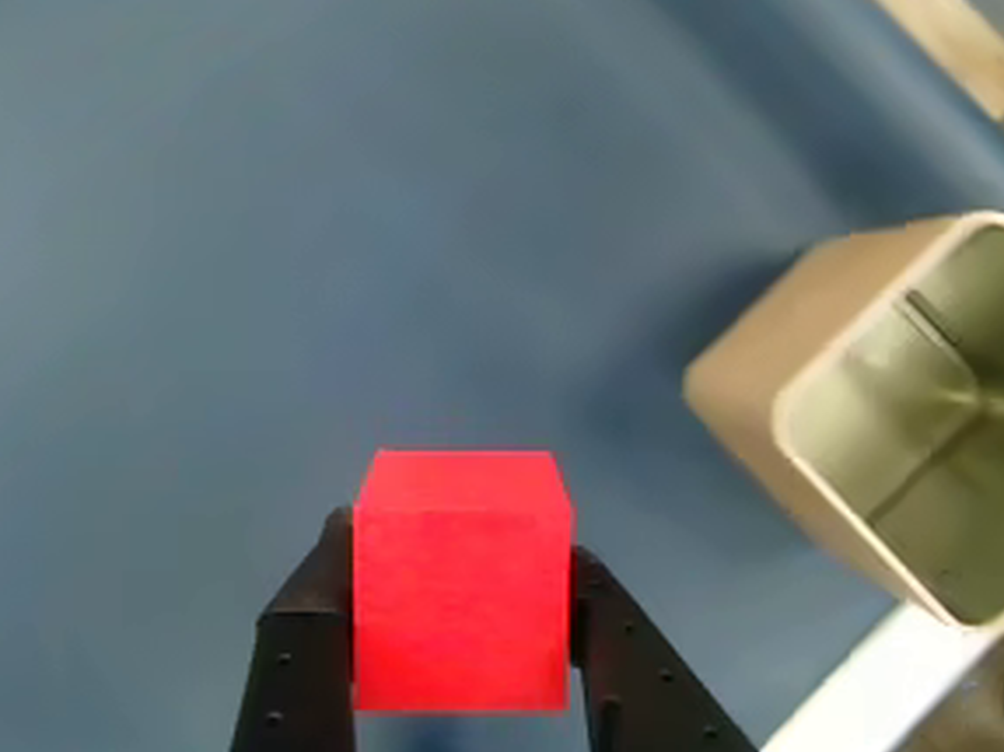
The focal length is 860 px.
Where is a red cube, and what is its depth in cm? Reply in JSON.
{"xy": [463, 529], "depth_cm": 12.7}
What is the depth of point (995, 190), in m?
0.277
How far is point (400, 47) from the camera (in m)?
0.267
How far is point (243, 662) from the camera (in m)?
0.272
